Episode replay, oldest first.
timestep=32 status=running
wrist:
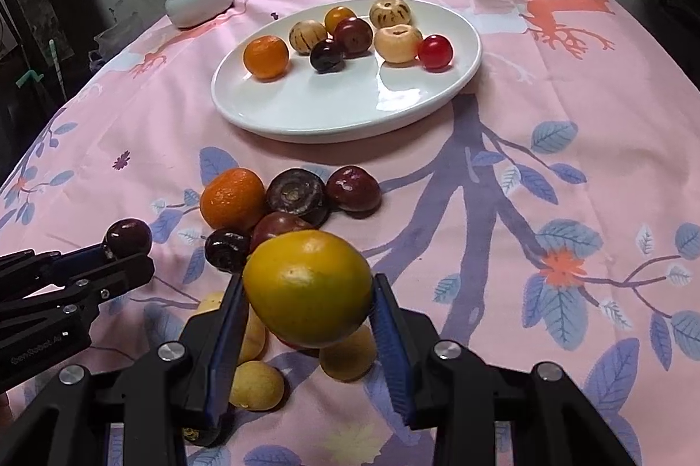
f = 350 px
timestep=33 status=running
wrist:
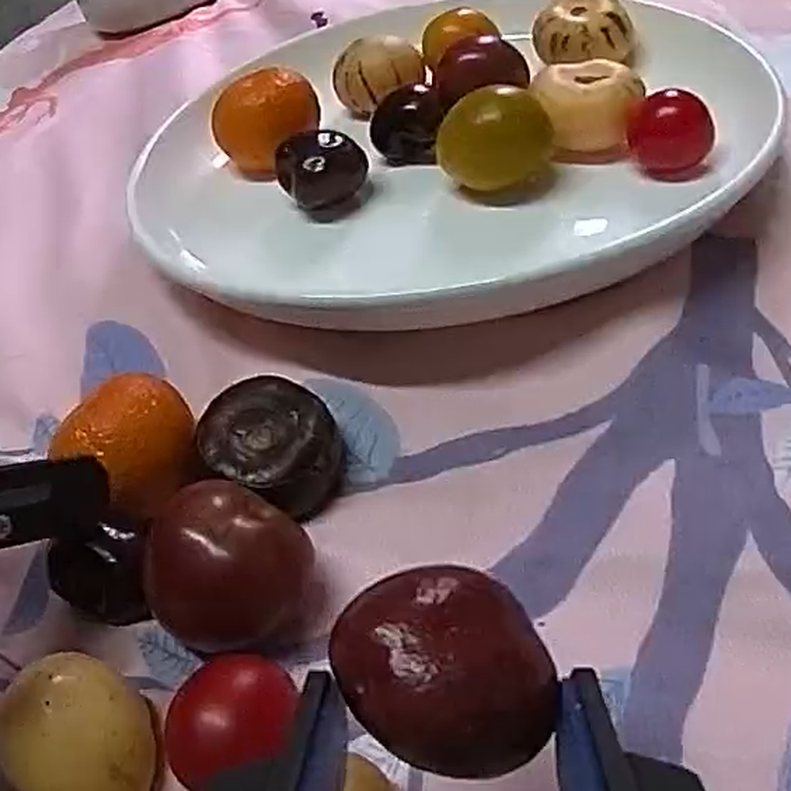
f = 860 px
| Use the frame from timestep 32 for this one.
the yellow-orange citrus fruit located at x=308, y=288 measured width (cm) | 4 |
